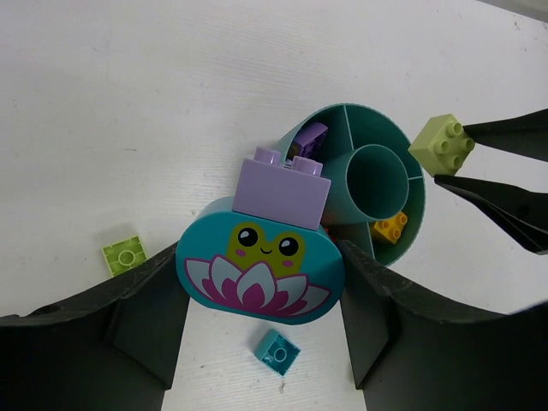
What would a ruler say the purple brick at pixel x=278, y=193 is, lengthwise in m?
0.03 m
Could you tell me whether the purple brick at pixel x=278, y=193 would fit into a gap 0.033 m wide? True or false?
true
